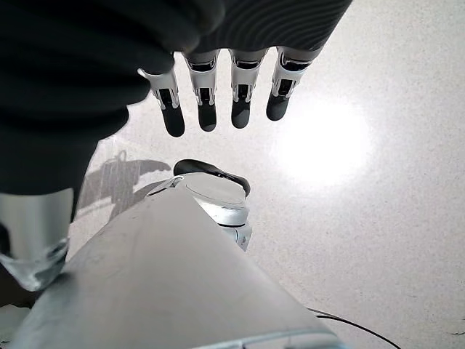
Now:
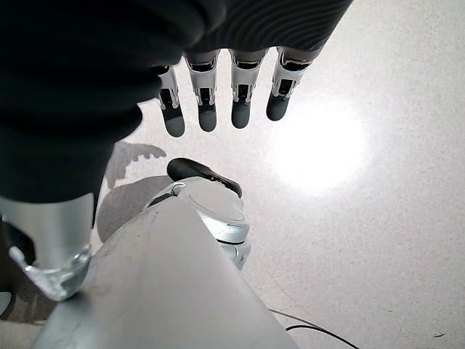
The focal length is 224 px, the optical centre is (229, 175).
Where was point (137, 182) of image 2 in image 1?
[146, 187]
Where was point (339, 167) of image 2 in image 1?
[345, 153]
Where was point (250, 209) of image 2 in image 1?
[260, 204]
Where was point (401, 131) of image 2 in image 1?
[404, 110]
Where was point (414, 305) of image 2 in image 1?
[438, 287]
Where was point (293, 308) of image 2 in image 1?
[313, 302]
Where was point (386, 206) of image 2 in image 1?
[397, 188]
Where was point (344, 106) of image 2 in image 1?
[344, 92]
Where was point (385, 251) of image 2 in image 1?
[402, 235]
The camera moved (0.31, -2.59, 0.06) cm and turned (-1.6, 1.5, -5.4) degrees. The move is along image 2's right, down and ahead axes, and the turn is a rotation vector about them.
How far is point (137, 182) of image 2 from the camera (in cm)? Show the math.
Same point in image 1: (146, 187)
Lens distortion: small
Without the rotation = (146, 187) rotated by (1.6, -1.5, 5.4) degrees = (139, 173)
Shift in y = 173 - 182 = -9 px, too small to triangulate
Estimated depth ≈ 64.2 cm
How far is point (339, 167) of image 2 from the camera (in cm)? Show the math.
Same point in image 1: (345, 153)
Lens distortion: small
Without the rotation = (345, 153) rotated by (1.6, -1.5, 5.4) degrees = (340, 158)
Shift in y = 158 - 167 = -9 px, too small to triangulate
Estimated depth ≈ 61.4 cm
